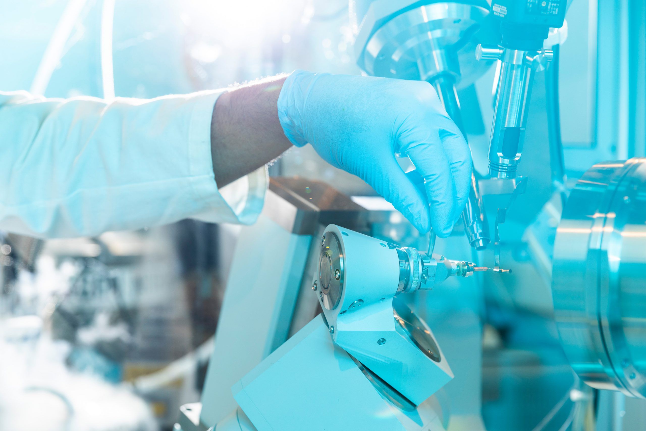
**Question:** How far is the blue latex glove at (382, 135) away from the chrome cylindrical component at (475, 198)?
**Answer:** ~0.086 m

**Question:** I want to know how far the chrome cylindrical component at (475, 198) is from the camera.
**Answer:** ~0.398 m

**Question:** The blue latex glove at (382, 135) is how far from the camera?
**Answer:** ~0.370 m

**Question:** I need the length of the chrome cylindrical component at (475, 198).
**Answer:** ~0.130 m

